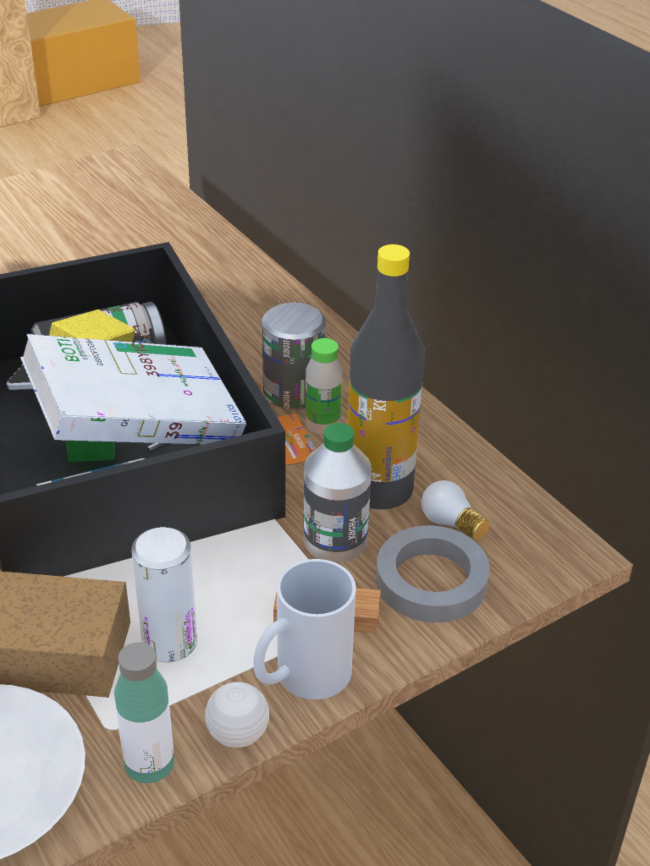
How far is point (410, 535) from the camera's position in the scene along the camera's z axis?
129.0 centimetres

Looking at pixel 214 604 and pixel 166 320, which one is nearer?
pixel 214 604

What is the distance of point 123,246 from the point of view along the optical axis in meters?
1.769

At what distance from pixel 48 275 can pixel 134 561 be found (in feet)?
1.714

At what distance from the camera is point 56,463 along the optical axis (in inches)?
55.07

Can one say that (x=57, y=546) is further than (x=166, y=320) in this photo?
No

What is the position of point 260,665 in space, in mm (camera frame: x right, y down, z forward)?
(-57, 205, 1100)

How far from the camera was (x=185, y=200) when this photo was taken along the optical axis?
187.6 cm

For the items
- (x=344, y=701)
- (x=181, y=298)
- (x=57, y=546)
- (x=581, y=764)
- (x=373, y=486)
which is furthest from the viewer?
(x=581, y=764)

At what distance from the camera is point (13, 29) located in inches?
146.63

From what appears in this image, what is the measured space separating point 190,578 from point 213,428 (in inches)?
7.90

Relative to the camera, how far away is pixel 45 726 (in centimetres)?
110.7

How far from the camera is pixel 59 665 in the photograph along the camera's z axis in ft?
3.694

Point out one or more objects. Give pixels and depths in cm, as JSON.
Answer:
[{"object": "bottle", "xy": [337, 496], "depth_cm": 123.3}]

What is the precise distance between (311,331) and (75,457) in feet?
0.990

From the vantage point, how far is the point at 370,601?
4.000 feet

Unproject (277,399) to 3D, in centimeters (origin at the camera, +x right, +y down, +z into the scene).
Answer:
(-5.7, -4.0, 147.8)

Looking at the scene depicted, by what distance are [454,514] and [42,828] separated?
1.714 feet
